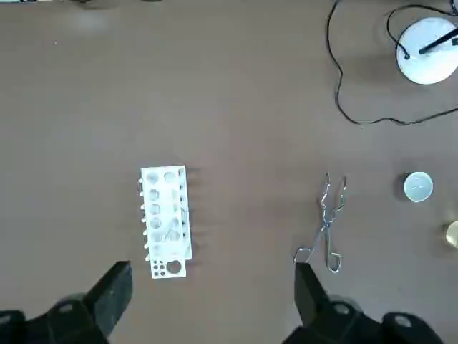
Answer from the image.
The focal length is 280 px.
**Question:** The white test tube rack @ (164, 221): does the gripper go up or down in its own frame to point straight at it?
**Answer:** The gripper should go down.

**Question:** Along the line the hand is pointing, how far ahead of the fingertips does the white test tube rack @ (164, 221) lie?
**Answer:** Around 383 mm forward.

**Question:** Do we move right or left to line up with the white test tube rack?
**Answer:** left

